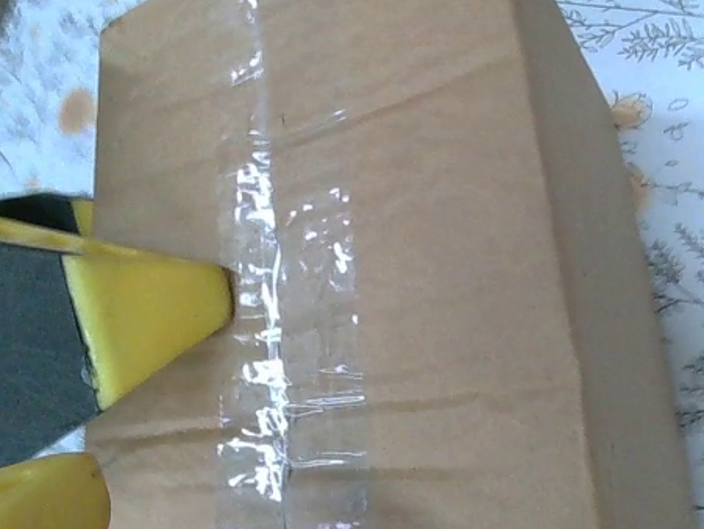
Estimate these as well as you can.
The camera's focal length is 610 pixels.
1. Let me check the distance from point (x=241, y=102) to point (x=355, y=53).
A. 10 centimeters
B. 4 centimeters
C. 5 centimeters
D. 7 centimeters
B
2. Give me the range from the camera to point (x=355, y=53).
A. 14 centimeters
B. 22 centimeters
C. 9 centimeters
A
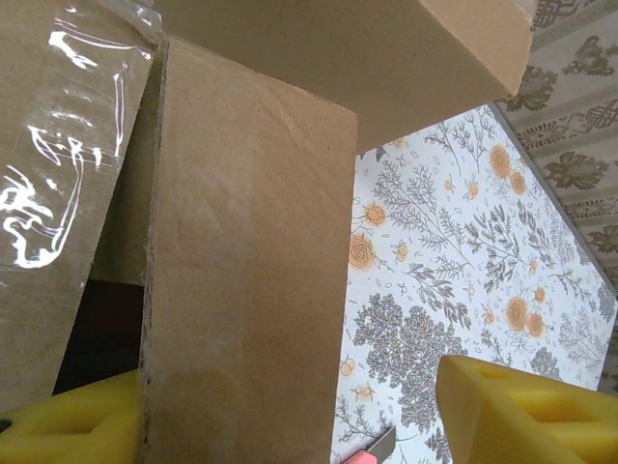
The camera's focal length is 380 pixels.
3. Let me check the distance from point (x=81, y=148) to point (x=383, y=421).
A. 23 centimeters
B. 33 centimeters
B
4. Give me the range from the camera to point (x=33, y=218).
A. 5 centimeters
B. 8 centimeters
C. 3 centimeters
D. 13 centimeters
B
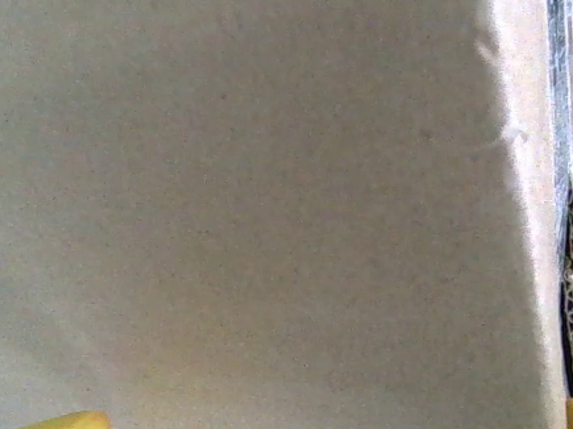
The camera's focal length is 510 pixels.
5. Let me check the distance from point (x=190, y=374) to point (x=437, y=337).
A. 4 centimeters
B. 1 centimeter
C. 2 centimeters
A
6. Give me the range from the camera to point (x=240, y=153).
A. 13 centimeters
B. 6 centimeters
B
